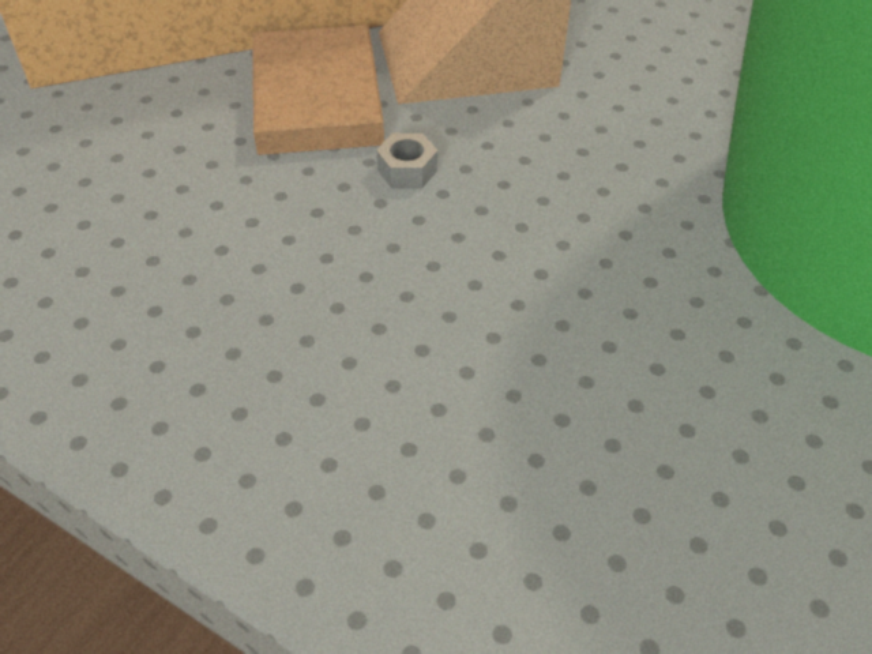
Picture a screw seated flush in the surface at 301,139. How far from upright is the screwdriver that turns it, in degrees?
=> 90
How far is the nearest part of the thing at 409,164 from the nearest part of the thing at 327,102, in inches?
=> 0.2
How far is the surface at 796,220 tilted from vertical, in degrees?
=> 8
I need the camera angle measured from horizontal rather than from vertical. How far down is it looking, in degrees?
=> 50
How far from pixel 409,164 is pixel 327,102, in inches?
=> 1.5
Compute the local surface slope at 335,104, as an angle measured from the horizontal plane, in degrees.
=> 0
